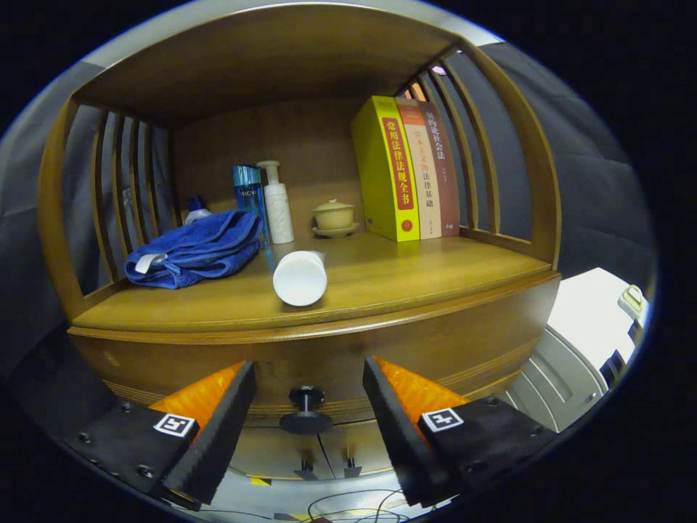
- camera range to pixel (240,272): 27.5 cm
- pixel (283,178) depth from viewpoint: 46.5 cm
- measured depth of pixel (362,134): 39.7 cm
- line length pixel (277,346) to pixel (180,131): 58.2 cm
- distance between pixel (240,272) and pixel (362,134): 36.1 cm
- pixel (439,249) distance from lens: 30.7 cm
